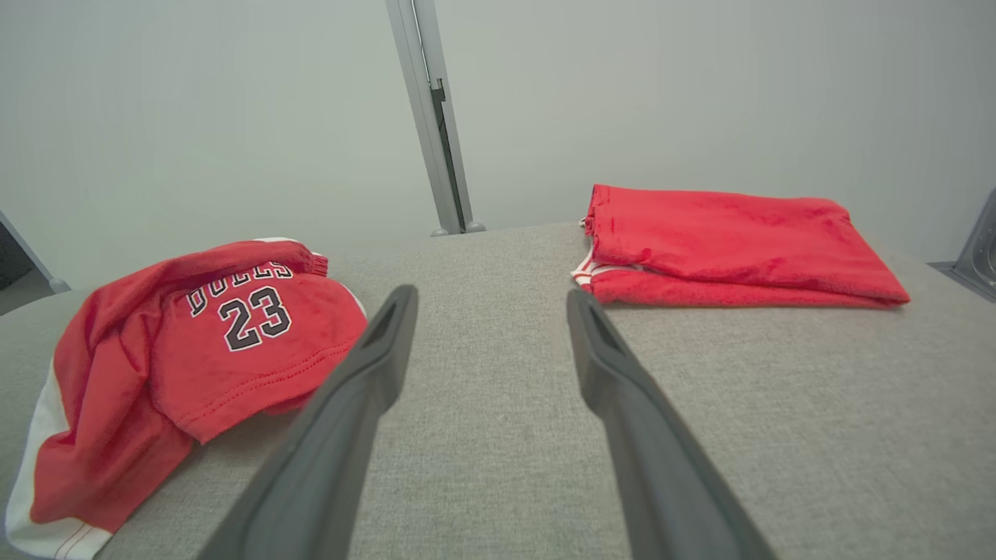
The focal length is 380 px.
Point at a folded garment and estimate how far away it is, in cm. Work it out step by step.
Location: (731, 245)
Endpoints: (591, 243), (881, 260)
Size in pixels = √((881 - 591)² + (260 - 243)²) = 290 px
True size ≈ 20.0 cm
Depth = focal length · true size / size in pixels = 380 · 20.0 / 290 = 26.2 cm
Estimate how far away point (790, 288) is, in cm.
25.4
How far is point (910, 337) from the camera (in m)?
0.22
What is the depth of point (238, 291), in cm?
22.1
